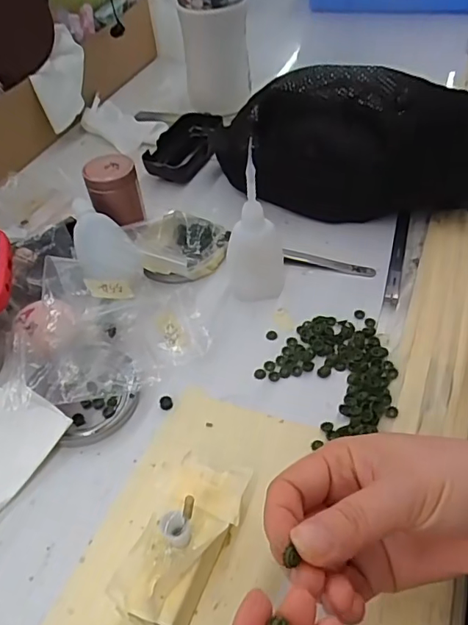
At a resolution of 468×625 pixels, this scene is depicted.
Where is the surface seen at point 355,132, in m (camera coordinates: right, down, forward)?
(0.102, -0.150, 0.428)

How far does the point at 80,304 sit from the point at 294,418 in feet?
0.553

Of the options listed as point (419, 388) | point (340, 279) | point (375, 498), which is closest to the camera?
point (375, 498)

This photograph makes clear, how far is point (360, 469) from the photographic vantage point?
0.754ft

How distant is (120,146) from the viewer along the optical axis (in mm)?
597

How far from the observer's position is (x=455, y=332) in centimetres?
35.8

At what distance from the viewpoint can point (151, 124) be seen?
1.942ft

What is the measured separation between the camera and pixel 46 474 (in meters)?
0.314

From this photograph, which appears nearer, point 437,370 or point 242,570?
point 242,570

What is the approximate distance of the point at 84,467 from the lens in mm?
318

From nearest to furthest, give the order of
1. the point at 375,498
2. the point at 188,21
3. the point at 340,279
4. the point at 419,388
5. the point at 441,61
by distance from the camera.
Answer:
the point at 375,498, the point at 419,388, the point at 340,279, the point at 188,21, the point at 441,61

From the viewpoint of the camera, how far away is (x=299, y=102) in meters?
0.458

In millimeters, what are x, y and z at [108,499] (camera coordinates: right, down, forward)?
(-76, 113, 302)

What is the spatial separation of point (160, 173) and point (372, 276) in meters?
0.246

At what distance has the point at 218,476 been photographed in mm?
273

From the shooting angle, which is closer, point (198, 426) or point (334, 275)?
point (198, 426)

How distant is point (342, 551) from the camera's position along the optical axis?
0.187 meters

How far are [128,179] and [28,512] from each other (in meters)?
0.275

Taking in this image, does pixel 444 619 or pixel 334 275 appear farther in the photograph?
pixel 334 275

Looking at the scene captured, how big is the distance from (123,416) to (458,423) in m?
0.222

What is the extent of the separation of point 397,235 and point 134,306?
24.3 centimetres

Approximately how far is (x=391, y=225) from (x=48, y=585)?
38.3 centimetres

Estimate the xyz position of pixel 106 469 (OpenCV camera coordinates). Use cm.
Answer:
(-8.0, 9.9, 31.6)
